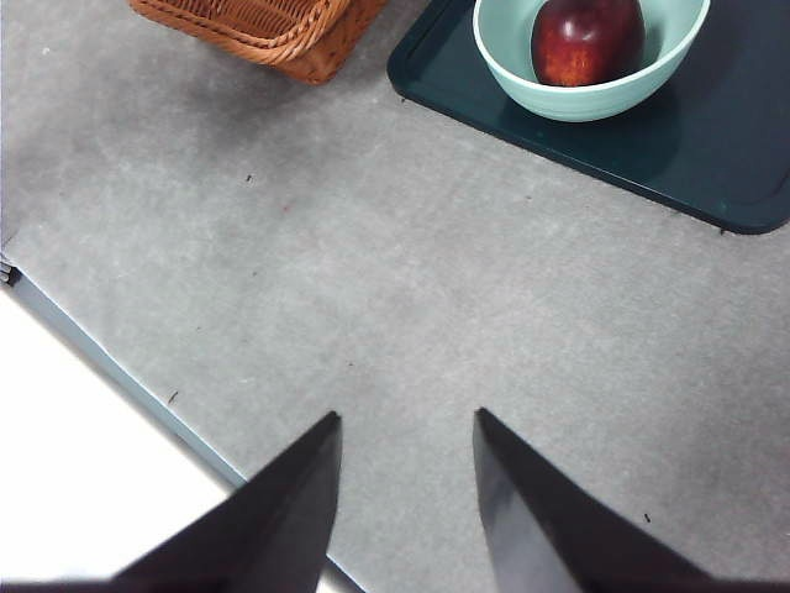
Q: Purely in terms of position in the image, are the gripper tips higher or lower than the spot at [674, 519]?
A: higher
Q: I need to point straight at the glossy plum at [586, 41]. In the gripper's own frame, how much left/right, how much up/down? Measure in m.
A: right by 0.095 m; up by 0.090 m
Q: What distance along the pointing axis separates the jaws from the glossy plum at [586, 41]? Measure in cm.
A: 21.6 cm
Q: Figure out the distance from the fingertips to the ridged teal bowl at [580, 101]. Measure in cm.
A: 22.2 cm
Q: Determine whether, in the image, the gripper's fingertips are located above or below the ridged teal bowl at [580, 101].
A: below
